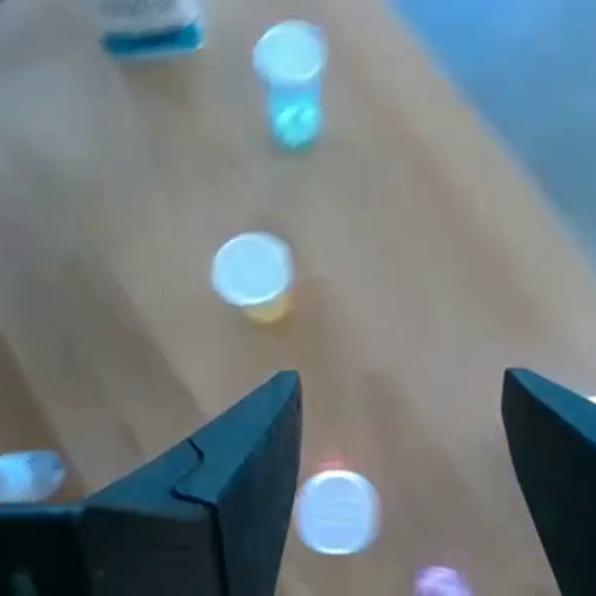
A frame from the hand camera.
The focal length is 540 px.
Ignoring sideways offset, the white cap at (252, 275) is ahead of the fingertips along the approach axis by 88 mm.
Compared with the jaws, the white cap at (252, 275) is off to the left.
